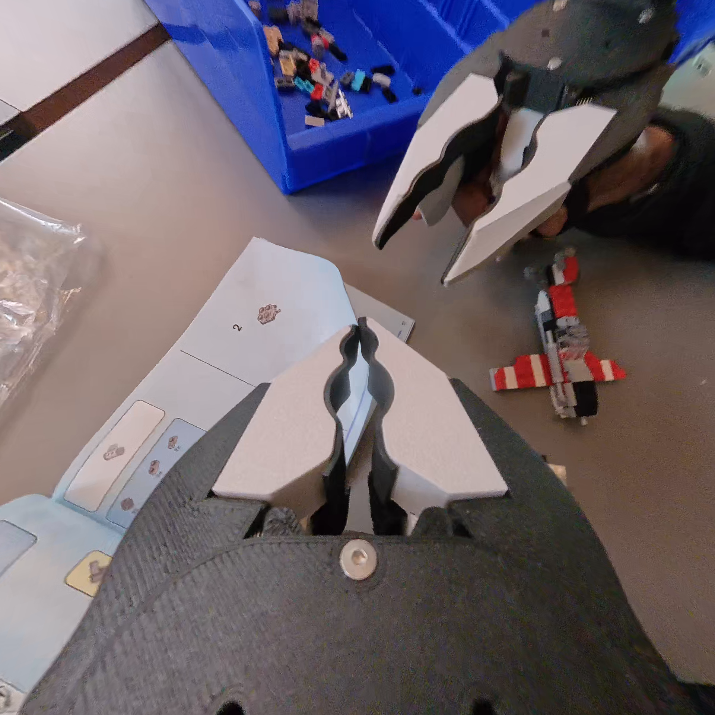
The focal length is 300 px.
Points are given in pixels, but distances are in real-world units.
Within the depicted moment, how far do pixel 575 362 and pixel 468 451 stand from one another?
193mm

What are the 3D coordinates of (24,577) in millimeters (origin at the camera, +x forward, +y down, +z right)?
(102, 75, -113)

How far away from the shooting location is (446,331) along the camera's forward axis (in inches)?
8.89

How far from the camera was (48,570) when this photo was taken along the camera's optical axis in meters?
0.106

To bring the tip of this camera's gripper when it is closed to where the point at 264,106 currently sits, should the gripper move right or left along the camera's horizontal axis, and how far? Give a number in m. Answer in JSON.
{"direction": "left", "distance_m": 0.052}

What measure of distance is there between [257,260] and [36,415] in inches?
5.89

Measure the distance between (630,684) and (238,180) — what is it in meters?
0.287

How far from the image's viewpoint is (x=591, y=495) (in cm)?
21.0

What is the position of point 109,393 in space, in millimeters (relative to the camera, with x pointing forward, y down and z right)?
(169, 20, -140)

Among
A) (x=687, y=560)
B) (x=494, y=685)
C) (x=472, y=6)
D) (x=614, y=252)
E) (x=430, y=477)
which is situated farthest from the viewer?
(x=614, y=252)

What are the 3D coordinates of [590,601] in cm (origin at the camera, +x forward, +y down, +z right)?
(4.9, 4.0, 3.8)

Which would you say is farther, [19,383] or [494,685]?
[19,383]

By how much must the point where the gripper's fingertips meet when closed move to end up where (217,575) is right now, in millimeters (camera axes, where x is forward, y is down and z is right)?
(-104, 51, -23)

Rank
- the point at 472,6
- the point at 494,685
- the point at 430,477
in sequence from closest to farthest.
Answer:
1. the point at 494,685
2. the point at 430,477
3. the point at 472,6

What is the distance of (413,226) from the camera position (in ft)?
0.817

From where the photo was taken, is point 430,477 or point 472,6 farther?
point 472,6

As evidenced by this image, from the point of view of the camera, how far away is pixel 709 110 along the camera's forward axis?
41.0 cm

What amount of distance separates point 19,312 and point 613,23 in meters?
0.339

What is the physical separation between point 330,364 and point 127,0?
15.45 inches

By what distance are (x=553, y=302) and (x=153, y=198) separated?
0.966ft

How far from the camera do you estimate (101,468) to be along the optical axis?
15.4 cm

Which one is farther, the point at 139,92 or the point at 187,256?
the point at 139,92

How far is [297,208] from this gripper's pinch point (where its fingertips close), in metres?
0.134

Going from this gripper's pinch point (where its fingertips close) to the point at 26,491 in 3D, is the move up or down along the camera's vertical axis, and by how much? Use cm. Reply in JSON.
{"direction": "down", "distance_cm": 8.2}

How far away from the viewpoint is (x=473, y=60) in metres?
0.160

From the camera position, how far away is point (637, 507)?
215 mm

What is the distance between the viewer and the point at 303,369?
0.101 metres
